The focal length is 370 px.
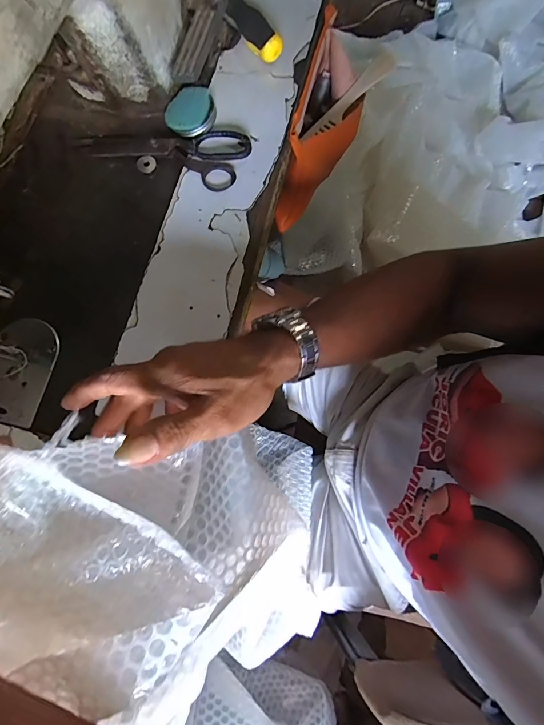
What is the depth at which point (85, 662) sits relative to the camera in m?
0.236

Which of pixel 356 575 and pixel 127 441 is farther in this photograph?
pixel 356 575

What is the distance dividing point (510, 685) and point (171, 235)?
0.412m

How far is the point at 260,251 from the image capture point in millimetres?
392

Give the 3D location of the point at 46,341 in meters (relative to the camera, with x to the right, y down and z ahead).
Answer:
(-0.222, -0.022, 0.359)

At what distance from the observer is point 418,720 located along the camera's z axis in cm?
41.1

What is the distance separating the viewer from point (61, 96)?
0.393 metres

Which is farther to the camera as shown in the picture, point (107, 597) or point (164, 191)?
point (164, 191)

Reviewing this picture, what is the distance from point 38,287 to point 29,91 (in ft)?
0.781

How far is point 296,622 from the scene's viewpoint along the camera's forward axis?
50.5cm

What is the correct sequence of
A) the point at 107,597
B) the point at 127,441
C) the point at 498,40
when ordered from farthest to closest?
the point at 498,40, the point at 107,597, the point at 127,441

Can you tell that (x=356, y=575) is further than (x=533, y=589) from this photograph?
Yes

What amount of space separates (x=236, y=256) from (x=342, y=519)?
384 mm

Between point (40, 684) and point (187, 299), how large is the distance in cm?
29.0

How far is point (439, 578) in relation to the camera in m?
0.300

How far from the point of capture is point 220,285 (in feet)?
1.191

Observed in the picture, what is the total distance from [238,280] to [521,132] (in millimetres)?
1229

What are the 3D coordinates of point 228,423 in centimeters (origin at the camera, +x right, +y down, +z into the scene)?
(-2.9, 3.9, 24.8)

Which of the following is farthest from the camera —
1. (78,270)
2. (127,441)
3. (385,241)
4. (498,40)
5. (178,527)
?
(498,40)

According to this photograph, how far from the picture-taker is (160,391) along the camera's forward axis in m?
0.255

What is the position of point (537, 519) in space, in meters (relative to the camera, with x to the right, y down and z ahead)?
(0.157, 0.092, 0.231)

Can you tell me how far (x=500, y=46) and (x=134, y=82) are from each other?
138.9 centimetres

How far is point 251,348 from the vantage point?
0.282m
